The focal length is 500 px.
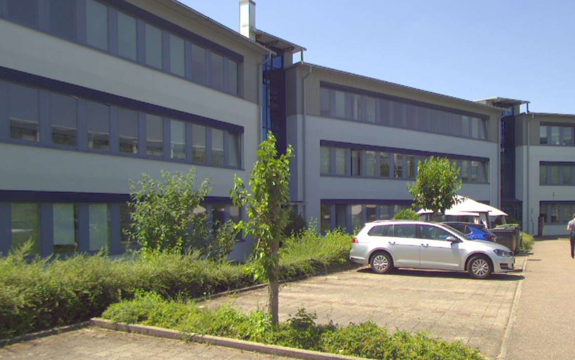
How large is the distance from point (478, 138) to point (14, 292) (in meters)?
36.1

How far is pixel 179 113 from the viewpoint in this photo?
20.1 metres

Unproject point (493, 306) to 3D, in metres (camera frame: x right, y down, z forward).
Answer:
(3.56, 2.09, 8.29)

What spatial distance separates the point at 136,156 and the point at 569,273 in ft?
46.8

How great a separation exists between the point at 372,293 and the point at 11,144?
423 inches

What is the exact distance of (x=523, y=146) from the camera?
40.5 m

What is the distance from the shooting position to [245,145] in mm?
23935

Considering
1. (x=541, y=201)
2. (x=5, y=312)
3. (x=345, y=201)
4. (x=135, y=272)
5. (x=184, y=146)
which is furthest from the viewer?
(x=541, y=201)

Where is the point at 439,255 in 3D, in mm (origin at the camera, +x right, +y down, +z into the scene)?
(4049, 1911, 12962)

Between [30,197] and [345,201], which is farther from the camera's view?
[345,201]

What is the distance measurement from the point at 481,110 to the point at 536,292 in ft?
104

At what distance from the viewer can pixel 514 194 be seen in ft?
134

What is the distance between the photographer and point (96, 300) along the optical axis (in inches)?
279

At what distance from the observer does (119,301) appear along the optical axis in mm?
6981

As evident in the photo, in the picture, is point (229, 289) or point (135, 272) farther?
point (229, 289)

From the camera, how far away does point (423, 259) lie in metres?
13.2

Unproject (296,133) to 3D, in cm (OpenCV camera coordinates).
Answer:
(52, -239, 2732)

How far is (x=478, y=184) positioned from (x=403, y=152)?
28.1ft

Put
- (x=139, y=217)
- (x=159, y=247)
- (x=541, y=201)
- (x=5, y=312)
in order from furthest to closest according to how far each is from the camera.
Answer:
1. (x=541, y=201)
2. (x=139, y=217)
3. (x=159, y=247)
4. (x=5, y=312)

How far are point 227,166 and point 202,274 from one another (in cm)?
1368

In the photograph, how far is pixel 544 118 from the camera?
40659mm

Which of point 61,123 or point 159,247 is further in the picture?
point 61,123

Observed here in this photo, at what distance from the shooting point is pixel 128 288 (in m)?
7.22
